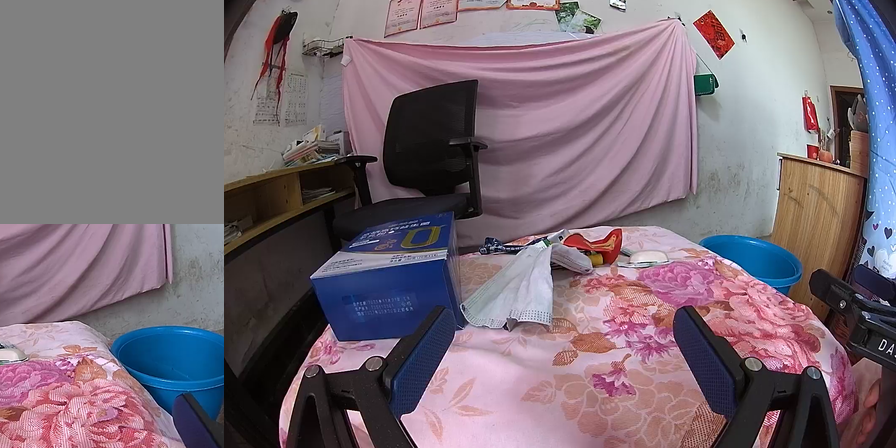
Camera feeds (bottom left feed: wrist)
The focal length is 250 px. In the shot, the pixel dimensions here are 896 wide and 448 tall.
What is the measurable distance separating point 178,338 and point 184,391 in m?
0.247

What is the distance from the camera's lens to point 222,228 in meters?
1.524

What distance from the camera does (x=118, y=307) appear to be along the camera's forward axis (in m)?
1.419

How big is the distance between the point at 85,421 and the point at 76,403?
0.100 feet

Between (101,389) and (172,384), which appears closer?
(101,389)

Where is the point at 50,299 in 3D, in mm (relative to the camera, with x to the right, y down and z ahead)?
(-300, -180, 1180)

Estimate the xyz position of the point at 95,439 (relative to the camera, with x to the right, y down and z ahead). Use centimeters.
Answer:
(-1.0, 7.9, 17.7)

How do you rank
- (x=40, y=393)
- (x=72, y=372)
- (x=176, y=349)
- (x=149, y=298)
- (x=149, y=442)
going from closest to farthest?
(x=149, y=442), (x=40, y=393), (x=72, y=372), (x=176, y=349), (x=149, y=298)

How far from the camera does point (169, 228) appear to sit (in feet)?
4.220

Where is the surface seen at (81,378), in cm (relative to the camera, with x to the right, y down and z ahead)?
(-3.6, 5.0, 28.8)

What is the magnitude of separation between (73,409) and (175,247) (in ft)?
4.695

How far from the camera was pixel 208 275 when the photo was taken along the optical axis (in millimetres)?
1595

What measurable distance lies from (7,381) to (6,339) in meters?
0.186

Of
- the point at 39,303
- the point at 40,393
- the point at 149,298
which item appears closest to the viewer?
the point at 40,393

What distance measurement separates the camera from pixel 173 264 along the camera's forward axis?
4.810 feet

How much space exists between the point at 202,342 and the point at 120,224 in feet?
2.924

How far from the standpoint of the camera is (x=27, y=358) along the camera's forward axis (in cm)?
32.3

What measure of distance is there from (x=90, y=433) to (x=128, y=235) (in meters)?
1.200

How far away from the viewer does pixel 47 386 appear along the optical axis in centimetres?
26.1

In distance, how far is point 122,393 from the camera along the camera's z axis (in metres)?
0.255

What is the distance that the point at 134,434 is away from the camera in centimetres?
18.3

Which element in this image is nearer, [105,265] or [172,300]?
[105,265]

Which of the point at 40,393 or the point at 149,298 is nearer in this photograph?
the point at 40,393
